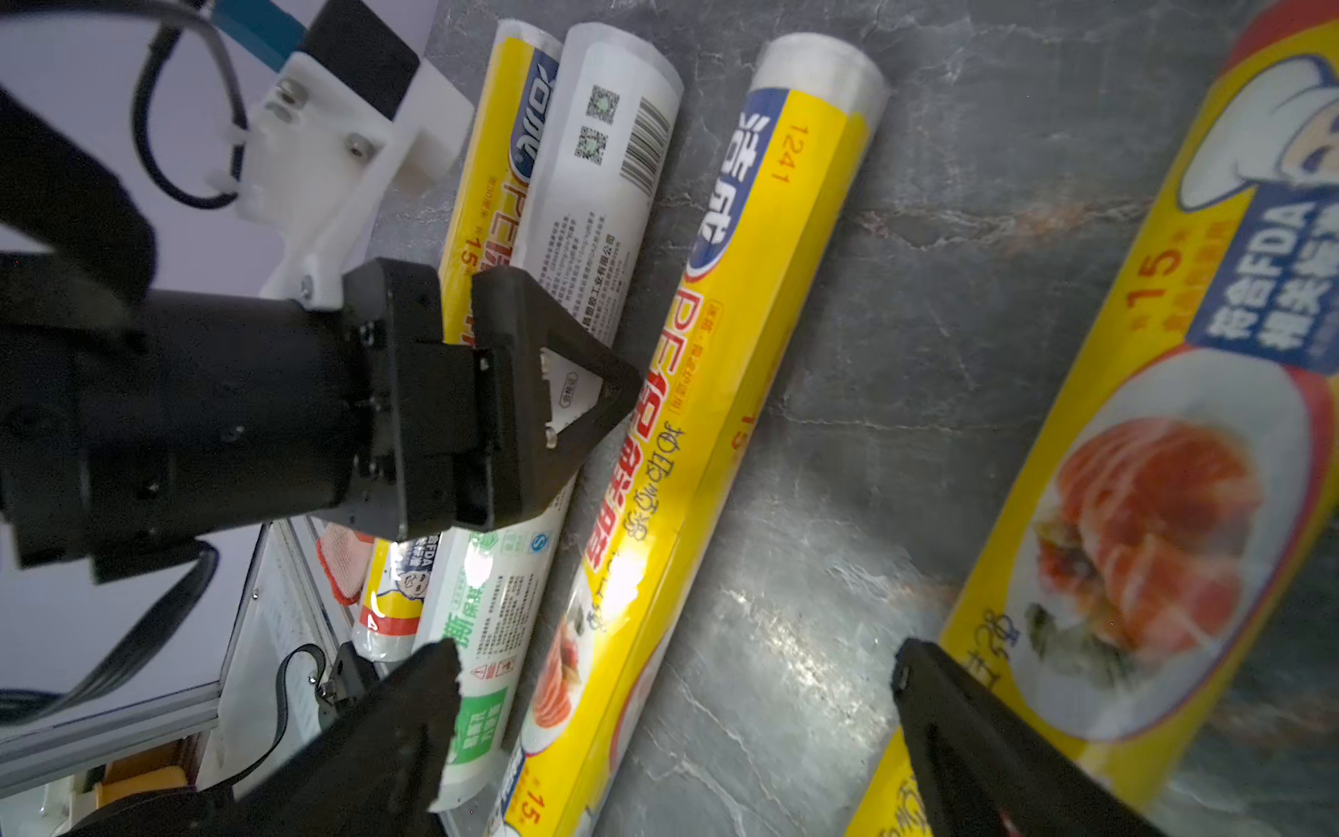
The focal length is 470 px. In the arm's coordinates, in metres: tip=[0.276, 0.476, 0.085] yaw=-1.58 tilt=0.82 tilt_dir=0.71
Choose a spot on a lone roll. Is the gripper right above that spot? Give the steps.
Lone roll: at (1160, 436)
Where the gripper would land: (800, 600)
Gap right in the image: about 0.081 m
Gap up in the image: about 0.046 m
Image right, in the arm's axes = (cos(yaw), sin(yaw)) = (cos(-1.58), sin(-1.58)) = (-0.009, -1.000)
Image up, in the arm's axes = (-sin(yaw), cos(yaw)) = (1.000, -0.009)
Move = gap right * image right + gap up * image up = 0.081 * (-0.009, -1.000) + 0.046 * (1.000, -0.009) = (0.045, -0.081) m
Goal = tip + move = (0.276, 0.476) + (0.045, -0.081) = (0.321, 0.395) m
Length of the move = sqrt(0.045^2 + (-0.081)^2) = 0.093 m
Lined up (within 0.02 m)? 0.093 >= 0.02, so no
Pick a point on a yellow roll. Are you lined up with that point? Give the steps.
Yellow roll: at (718, 364)
Where the gripper would land: (800, 600)
Gap right in the image: about -0.012 m
Gap up in the image: about 0.069 m
Image right, in the arm's axes = (cos(yaw), sin(yaw)) = (cos(-1.58), sin(-1.58)) = (-0.009, -1.000)
Image up, in the arm's axes = (-sin(yaw), cos(yaw)) = (1.000, -0.009)
Move = gap right * image right + gap up * image up = -0.012 * (-0.009, -1.000) + 0.069 * (1.000, -0.009) = (0.069, 0.011) m
Goal = tip + move = (0.276, 0.476) + (0.069, 0.011) = (0.345, 0.487) m
Length of the move = sqrt(0.069^2 + 0.011^2) = 0.070 m
Lined up (within 0.02 m)? 0.070 >= 0.02, so no
